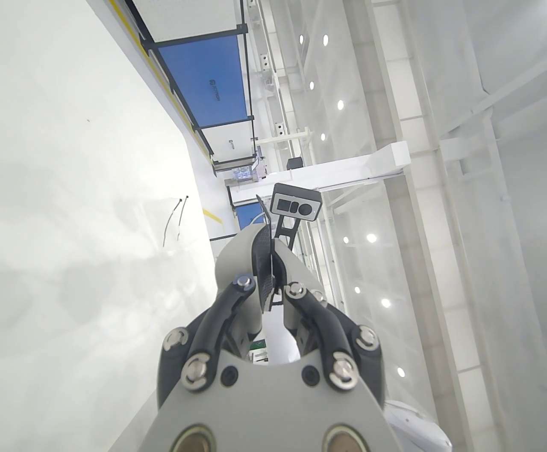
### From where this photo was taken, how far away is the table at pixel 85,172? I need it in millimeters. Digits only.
228

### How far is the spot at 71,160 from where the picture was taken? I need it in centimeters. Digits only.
21.2

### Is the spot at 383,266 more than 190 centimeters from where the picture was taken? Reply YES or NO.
YES

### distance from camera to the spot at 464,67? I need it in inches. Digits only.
104.7

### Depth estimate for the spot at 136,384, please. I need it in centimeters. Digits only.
23.2

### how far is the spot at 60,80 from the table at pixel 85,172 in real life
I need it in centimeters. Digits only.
10.6

